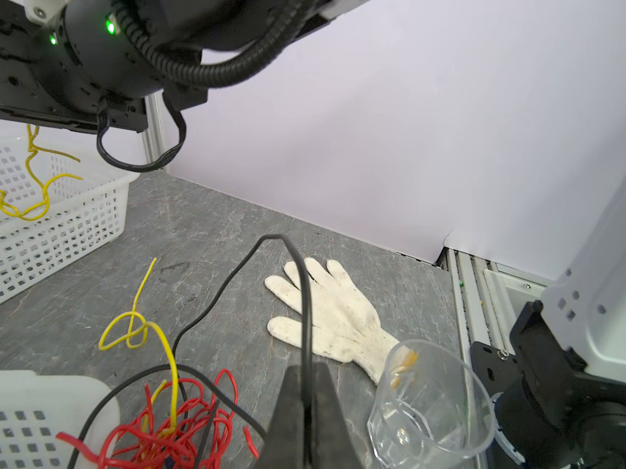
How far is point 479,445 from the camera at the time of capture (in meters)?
0.188

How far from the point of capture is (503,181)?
1.538ft

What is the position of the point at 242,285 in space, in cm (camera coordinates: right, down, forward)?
(-10.5, 7.0, 38.4)

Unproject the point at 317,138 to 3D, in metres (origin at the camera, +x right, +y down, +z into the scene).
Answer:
(0.007, -0.180, 0.530)

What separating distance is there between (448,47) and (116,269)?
0.580 metres

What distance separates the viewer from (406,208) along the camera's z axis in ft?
1.774

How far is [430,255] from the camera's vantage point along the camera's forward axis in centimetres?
57.5

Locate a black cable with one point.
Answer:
[238, 268]

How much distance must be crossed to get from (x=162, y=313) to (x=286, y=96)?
415 millimetres

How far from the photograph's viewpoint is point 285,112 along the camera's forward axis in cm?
52.6

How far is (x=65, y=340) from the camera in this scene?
28.0cm

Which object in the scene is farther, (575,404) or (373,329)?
(373,329)

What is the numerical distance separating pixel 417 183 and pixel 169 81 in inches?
18.05

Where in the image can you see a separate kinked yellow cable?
(45, 191)

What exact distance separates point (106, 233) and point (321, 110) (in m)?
0.413

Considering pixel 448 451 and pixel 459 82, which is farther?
pixel 459 82

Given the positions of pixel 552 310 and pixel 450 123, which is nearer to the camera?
pixel 552 310

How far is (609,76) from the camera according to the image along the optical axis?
0.372 metres

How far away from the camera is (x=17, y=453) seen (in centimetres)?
16.3
